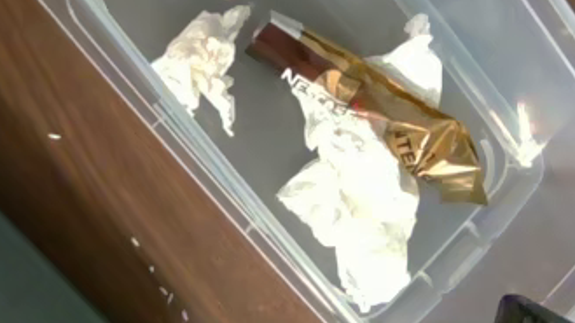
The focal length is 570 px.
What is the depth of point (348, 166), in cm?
33.6
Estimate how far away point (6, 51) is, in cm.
32.4
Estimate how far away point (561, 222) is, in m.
0.334
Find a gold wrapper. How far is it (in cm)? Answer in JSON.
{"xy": [425, 137], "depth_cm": 32.8}
